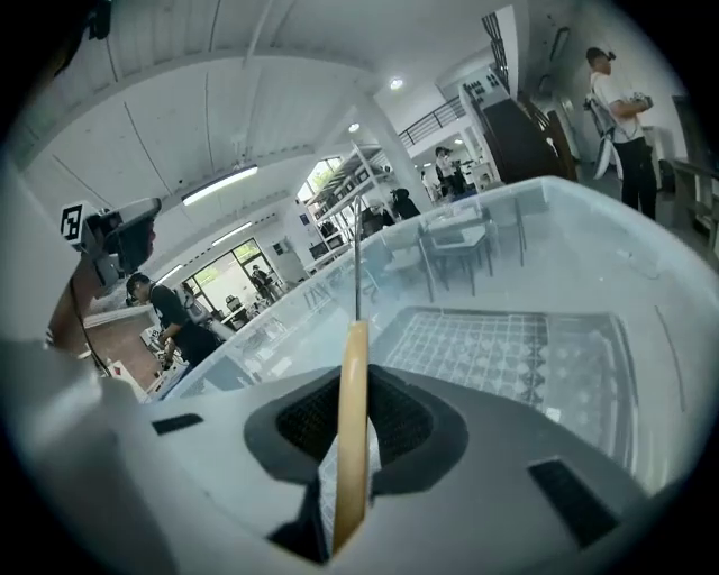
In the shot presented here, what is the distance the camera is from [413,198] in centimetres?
214.0

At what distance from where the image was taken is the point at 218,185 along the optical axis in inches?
68.58

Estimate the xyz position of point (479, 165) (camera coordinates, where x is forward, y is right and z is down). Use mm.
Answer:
(2435, 2292, -2291)

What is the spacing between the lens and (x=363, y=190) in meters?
2.360

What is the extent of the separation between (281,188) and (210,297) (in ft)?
13.627

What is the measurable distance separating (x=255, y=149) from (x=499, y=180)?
4266 mm

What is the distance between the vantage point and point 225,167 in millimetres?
1883

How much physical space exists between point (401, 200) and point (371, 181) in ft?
1.623

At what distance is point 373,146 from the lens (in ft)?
6.320

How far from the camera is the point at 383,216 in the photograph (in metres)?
2.081

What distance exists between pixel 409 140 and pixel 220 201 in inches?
276.34

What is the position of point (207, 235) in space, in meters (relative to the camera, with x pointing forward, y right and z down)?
(3.134, -3.590, -1.187)

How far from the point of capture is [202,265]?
165.31 inches

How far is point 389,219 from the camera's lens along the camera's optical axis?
2064 mm

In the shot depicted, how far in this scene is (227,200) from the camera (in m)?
2.765

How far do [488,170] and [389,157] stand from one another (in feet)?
6.923

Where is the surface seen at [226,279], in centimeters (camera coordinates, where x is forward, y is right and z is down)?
(478.0, -438.9, -20.9)
